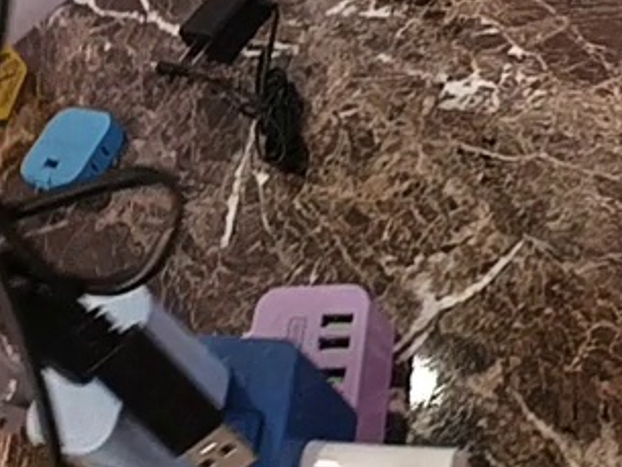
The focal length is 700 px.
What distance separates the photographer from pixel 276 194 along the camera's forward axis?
0.35 metres

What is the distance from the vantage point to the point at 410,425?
0.845 feet

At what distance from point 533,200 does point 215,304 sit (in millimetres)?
153

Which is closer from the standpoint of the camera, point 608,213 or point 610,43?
point 608,213

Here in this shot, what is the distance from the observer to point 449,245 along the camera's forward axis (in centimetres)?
29.3

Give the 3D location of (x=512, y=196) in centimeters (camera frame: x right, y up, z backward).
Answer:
(8.7, 1.6, -29.2)

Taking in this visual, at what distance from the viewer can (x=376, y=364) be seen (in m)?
0.25

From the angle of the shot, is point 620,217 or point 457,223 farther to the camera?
point 457,223

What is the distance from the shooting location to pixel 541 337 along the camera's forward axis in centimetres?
25.4

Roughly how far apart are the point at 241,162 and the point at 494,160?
13.6cm

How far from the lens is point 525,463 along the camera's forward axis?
0.23m

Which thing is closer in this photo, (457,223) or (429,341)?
(429,341)

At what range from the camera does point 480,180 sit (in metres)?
0.30

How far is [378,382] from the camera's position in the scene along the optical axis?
0.25m

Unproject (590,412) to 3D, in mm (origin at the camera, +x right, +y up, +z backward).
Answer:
(99, -65, -231)

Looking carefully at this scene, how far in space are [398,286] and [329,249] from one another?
0.132 ft

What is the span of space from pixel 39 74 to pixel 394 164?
0.34 metres

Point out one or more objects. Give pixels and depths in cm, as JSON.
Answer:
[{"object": "small blue adapter", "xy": [70, 147], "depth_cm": 41.8}, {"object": "black adapter", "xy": [223, 21], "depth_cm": 41.0}]
